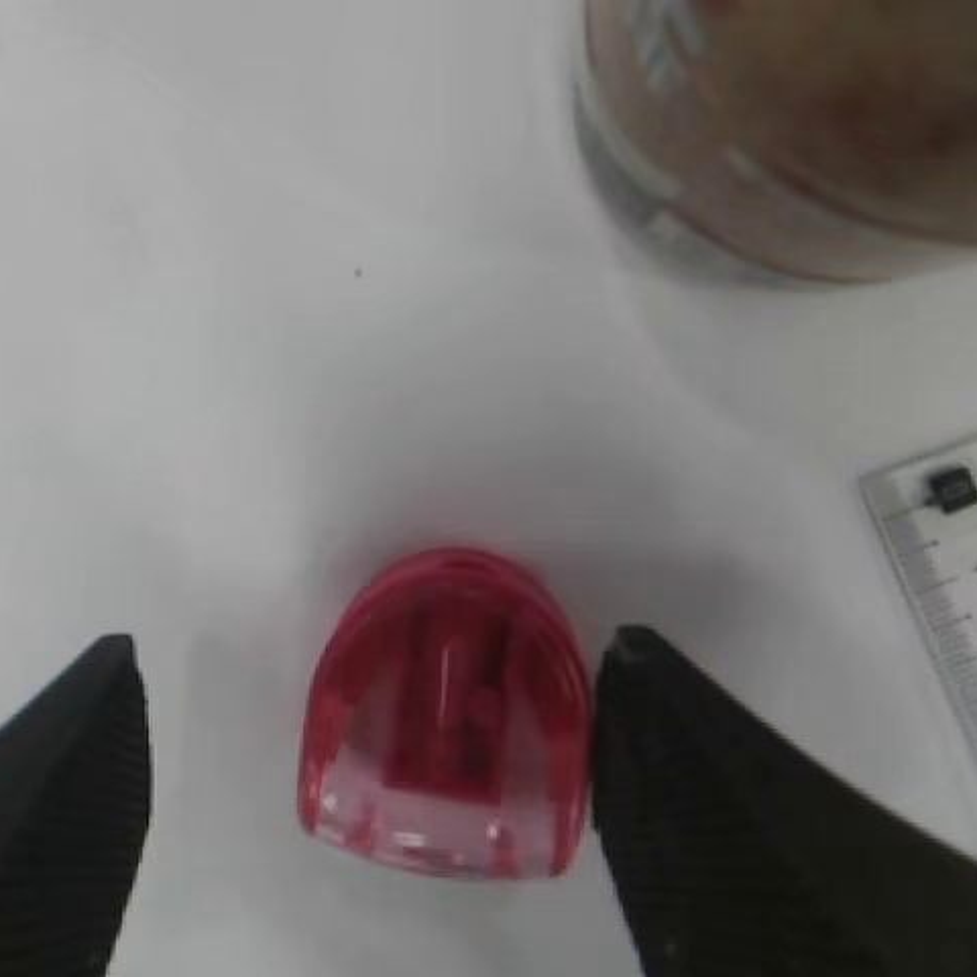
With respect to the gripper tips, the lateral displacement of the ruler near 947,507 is 0.076 meters to the right.
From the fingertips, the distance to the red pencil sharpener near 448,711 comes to 0.013 meters.
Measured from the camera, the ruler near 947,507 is 0.130 meters away.
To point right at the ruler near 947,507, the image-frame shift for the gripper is up.
